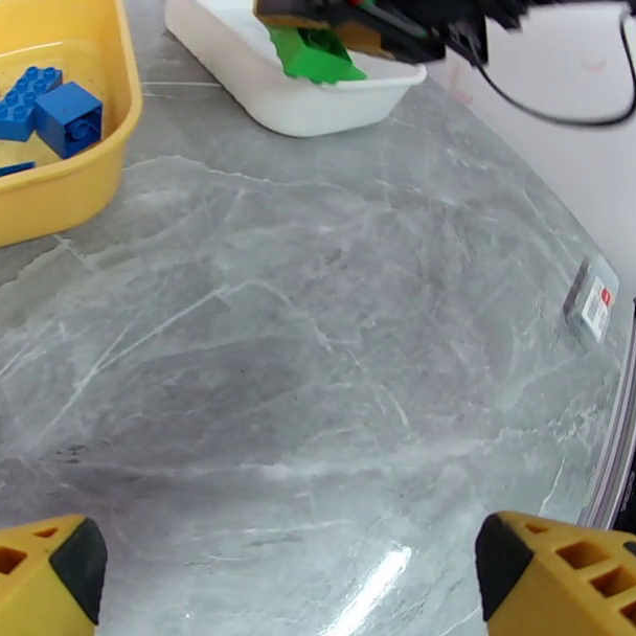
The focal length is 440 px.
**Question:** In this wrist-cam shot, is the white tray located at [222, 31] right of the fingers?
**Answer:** Nope.

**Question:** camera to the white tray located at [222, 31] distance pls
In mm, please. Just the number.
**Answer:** 256

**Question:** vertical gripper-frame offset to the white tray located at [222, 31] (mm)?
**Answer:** 154 up

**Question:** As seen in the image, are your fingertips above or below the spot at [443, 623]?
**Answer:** Above.

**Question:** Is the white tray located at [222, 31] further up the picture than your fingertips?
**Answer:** Yep.

